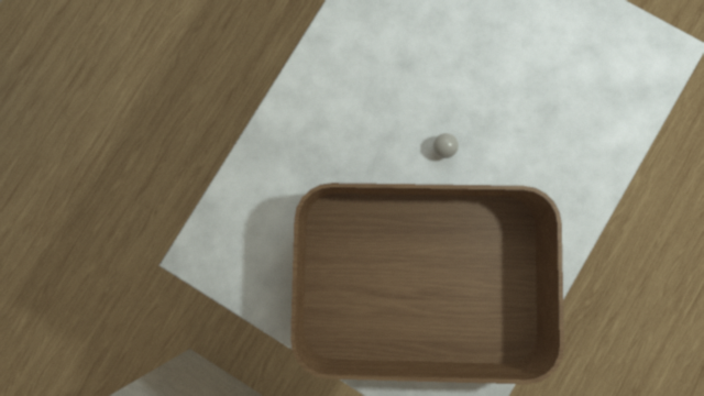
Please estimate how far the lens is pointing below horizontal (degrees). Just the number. 84
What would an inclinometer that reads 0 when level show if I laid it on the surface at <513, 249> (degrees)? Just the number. 0
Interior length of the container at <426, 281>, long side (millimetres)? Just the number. 359
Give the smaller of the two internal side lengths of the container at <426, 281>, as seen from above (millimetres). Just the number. 257
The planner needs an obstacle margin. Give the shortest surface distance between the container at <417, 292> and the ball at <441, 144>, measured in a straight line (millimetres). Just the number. 50
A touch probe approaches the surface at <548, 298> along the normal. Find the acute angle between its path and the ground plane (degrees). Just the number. 0
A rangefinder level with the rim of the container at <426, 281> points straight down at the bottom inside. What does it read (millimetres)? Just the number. 93
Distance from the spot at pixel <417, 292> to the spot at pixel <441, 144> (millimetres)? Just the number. 231
